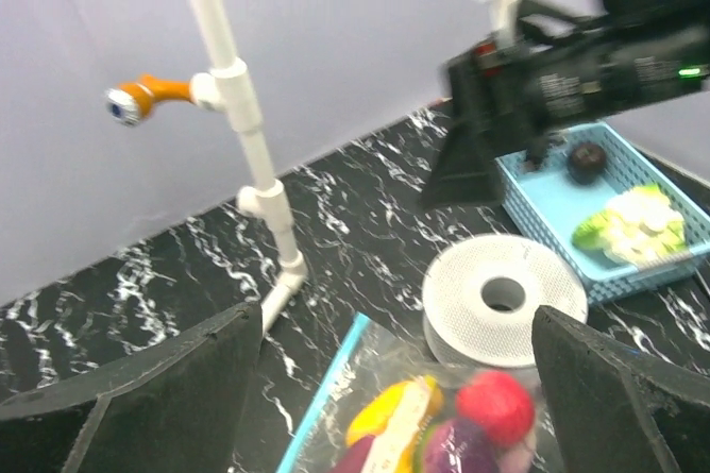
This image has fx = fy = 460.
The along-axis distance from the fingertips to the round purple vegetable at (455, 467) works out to 3.1 centimeters.
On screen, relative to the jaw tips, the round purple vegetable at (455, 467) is lower.
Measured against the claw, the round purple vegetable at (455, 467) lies right.
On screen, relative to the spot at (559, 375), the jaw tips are higher.
